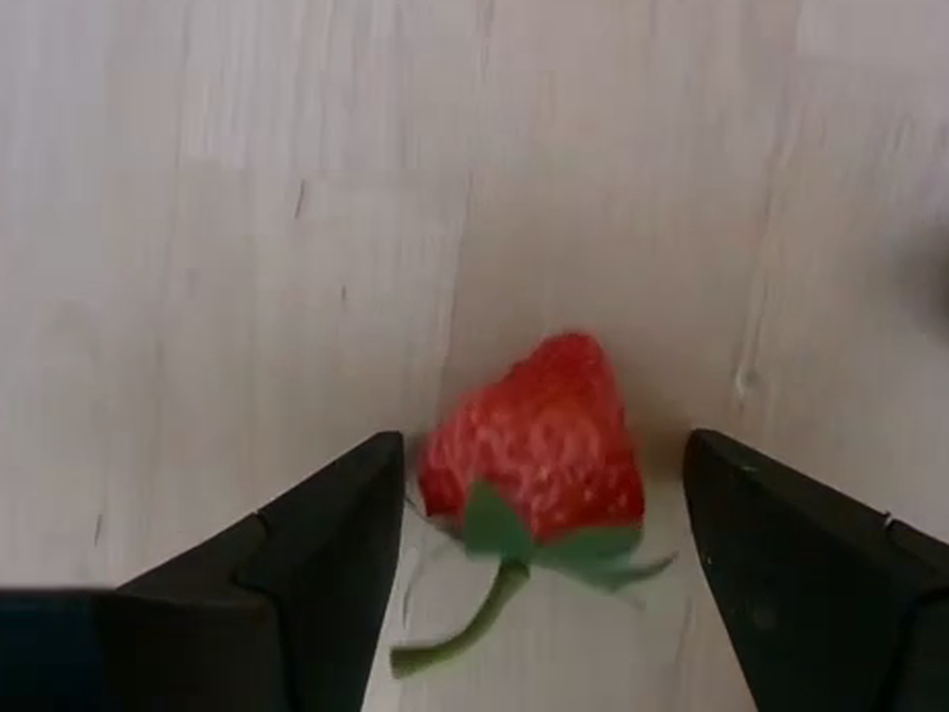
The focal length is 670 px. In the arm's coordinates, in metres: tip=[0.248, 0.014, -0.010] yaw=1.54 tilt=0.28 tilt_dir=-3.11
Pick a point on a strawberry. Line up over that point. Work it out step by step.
Strawberry: pixel (538, 445)
Where the gripper would land: (532, 464)
Gap right in the image ≈ -0.001 m
Gap up in the image ≈ 0.008 m
Image right, in the arm's axes = (cos(yaw), sin(yaw)) = (cos(1.54), sin(1.54)) = (0.031, 1.000)
Image up, in the arm's axes = (-sin(yaw), cos(yaw)) = (-1.000, 0.031)
Move = gap right · image right + gap up · image up = -0.001 · (0.031, 1.000) + 0.008 · (-1.000, 0.031) = (-0.008, -0.001) m
Goal = tip + move = (0.248, 0.014) + (-0.008, -0.001) = (0.240, 0.013) m
Length of the move = √((-0.008)² + (-0.001)²) = 0.008 m
Already lined up (within 0.02 m)? 0.008 < 0.02, so yes
